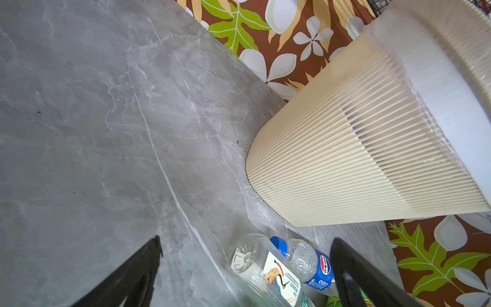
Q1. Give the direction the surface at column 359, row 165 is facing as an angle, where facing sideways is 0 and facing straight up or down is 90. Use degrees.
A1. Around 4°.

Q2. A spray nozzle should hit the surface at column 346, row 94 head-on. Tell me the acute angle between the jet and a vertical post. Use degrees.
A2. Around 89°.

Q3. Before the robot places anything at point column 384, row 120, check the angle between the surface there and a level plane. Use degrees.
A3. Around 84°.

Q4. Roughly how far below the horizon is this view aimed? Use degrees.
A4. Around 43°.

